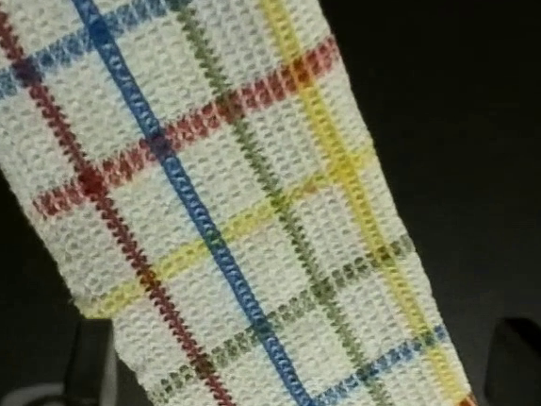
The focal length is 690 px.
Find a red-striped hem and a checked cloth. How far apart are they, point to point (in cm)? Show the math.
Red-striped hem: at (90, 180), depth ≈ 25.2 cm
Checked cloth: at (137, 56), depth ≈ 24.6 cm
Gap in the image plane ≈ 4.7 cm
Depth gap = 25.2 - 24.6 = 0.6 cm
Straight-line distance = √(gap in the image plane² + depth gap²) = √(4.7² + 0.6²) = 4.7 cm
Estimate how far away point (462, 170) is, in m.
0.28
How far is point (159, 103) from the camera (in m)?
0.25
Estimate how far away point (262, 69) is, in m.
0.25
